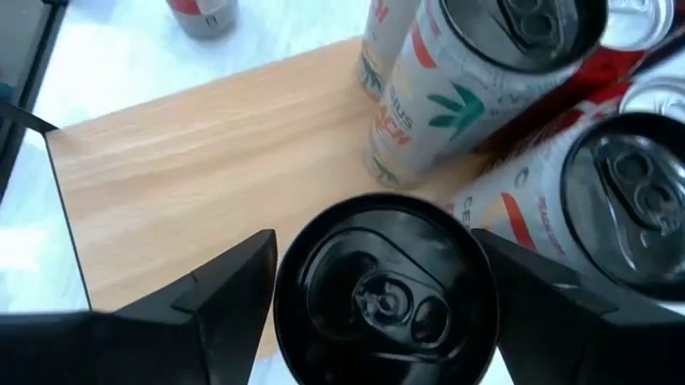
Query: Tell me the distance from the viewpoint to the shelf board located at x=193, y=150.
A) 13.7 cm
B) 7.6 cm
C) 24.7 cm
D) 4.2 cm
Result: C)
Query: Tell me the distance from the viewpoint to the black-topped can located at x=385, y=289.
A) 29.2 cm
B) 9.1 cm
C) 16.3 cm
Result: B)
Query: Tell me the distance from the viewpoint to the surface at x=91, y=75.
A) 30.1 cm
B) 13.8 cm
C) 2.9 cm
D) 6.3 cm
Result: A)
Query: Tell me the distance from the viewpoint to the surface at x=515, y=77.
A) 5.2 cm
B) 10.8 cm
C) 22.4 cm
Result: B)
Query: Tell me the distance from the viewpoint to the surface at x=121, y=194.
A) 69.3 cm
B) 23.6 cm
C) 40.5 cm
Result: B)
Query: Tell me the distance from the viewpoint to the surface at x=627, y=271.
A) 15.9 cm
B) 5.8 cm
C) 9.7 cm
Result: C)
